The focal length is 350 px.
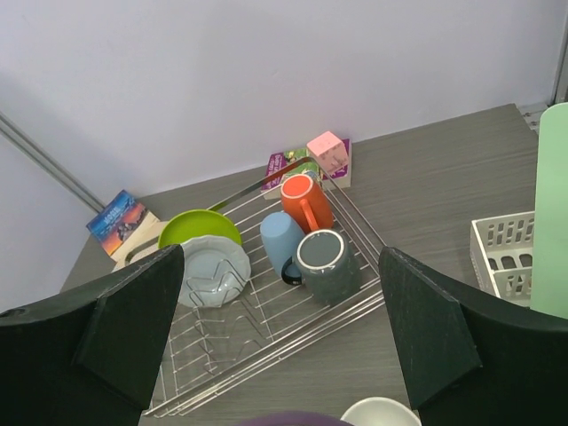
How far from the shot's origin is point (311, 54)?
662 mm

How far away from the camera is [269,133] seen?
81.2cm

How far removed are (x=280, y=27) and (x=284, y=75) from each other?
0.093m

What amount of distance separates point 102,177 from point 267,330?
692 mm

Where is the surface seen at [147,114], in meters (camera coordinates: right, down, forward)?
(-0.319, -0.226, 0.800)

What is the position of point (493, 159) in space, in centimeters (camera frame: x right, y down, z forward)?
(37.9, -9.7, 62.9)

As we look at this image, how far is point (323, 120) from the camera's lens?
77.2 cm

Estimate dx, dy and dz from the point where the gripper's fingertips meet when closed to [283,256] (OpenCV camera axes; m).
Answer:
(0.000, 0.050, 0.398)

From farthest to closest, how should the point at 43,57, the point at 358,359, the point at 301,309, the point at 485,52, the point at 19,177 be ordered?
the point at 19,177 > the point at 43,57 > the point at 485,52 > the point at 301,309 > the point at 358,359

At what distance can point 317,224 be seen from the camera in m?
0.569

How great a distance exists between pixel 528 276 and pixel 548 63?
0.454 m

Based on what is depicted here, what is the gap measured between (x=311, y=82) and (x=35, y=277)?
0.800 m

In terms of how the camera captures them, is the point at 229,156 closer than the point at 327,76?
No

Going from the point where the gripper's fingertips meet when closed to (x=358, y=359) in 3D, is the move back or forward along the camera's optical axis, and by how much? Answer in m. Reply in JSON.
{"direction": "forward", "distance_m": 0.350}

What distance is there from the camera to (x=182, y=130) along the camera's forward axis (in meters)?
0.827

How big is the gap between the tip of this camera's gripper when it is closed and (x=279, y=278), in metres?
0.503

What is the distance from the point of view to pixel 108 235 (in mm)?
899

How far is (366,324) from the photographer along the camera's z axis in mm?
527

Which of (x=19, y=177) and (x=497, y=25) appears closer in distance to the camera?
(x=497, y=25)

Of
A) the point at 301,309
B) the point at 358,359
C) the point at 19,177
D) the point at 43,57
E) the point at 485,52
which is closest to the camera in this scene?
the point at 358,359

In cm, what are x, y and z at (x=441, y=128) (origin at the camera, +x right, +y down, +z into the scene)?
(32.8, -17.7, 72.6)

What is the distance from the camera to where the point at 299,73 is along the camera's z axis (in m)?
0.693

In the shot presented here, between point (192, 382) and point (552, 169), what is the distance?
0.574m

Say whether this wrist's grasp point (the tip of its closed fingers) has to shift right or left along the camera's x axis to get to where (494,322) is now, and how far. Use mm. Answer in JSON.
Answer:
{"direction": "right", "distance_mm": 44}

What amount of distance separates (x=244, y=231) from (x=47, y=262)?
542 millimetres

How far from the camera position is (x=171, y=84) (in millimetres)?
735

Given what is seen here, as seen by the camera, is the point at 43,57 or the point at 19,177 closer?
the point at 43,57
